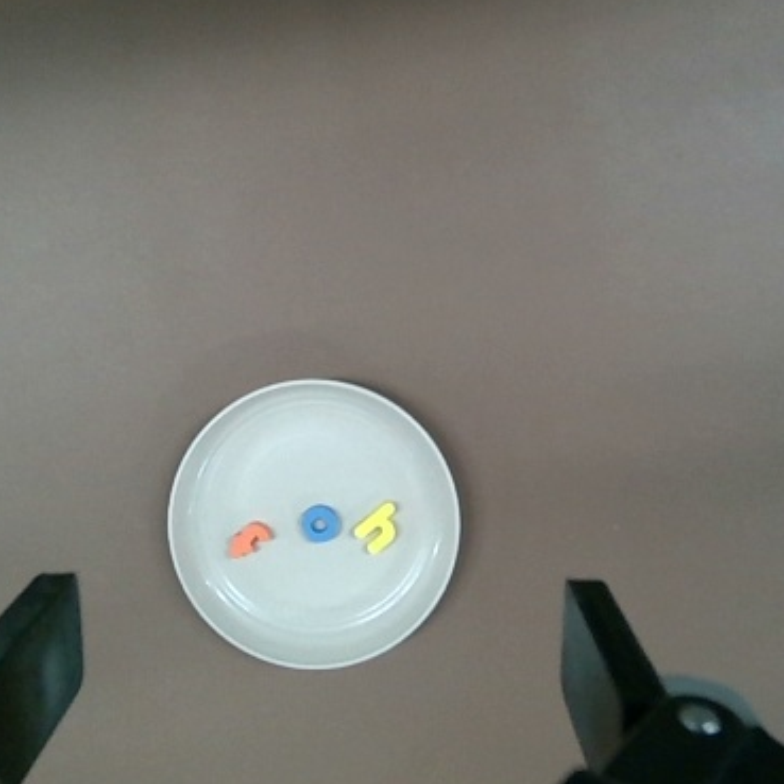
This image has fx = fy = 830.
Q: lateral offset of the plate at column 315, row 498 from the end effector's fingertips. left: 33 mm
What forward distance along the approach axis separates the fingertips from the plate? 402 mm
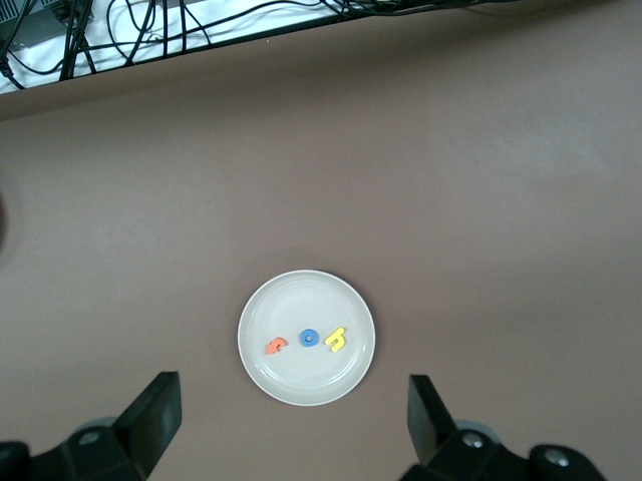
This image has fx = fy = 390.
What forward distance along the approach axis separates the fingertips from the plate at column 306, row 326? 405 mm
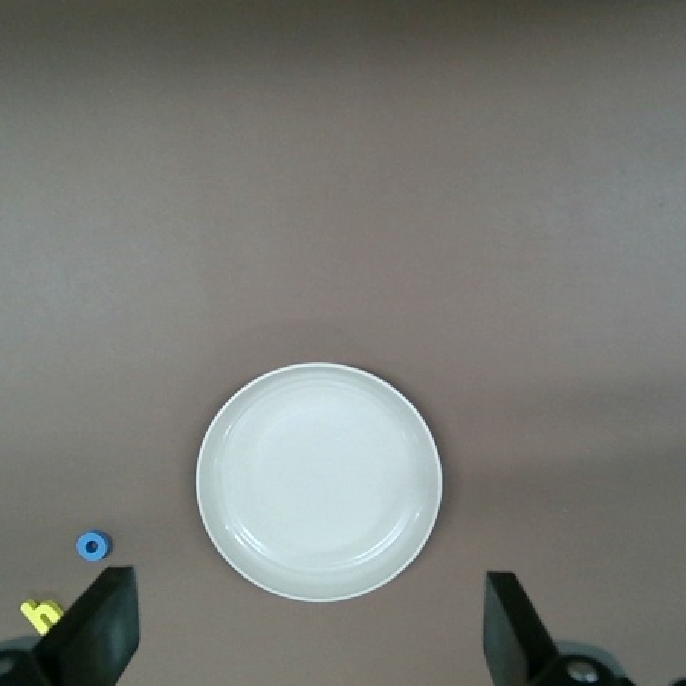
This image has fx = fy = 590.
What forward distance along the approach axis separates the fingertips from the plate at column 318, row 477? 327 mm
